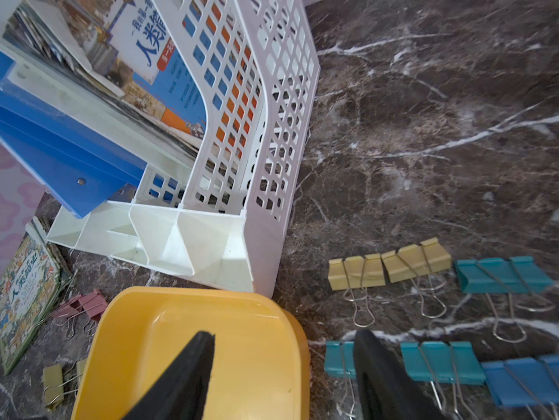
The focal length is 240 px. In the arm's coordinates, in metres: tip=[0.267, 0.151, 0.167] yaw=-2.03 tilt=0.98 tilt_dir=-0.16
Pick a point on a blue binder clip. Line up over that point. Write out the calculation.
Blue binder clip: pixel (339, 362)
Spot straight below the gripper: (346, 338)
Error right in the picture ≈ -0.006 m
Error up in the picture ≈ -0.017 m
Picture right, in the arm's axes = (cos(yaw), sin(yaw)) = (cos(-2.03), sin(-2.03)) = (-0.443, -0.896)
Picture up, in the arm's axes = (-sin(yaw), cos(yaw)) = (0.896, -0.443)
Move = error right × picture right + error up × picture up = -0.006 × (-0.443, -0.896) + (-0.017) × (0.896, -0.443) = (-0.013, 0.013) m
New position = tip + move = (0.267, 0.151) + (-0.013, 0.013) = (0.254, 0.164) m
Length of the move = √((-0.013)² + 0.013²) = 0.018 m
Lined up before the move (within 0.02 m)? 0.018 < 0.02, so yes
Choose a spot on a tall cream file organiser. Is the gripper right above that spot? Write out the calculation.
Tall cream file organiser: pixel (230, 196)
Spot straight below the gripper: (346, 338)
Error right in the picture ≈ -0.129 m
Error up in the picture ≈ 0.156 m
Picture right, in the arm's axes = (cos(yaw), sin(yaw)) = (cos(-2.03), sin(-2.03)) = (-0.443, -0.896)
Picture up, in the arm's axes = (-sin(yaw), cos(yaw)) = (0.896, -0.443)
Move = error right × picture right + error up × picture up = -0.129 × (-0.443, -0.896) + 0.156 × (0.896, -0.443) = (0.197, 0.046) m
New position = tip + move = (0.267, 0.151) + (0.197, 0.046) = (0.464, 0.197) m
Length of the move = √(0.197² + 0.046²) = 0.202 m
Lined up (within 0.02 m)? 0.202 ≥ 0.02, so no
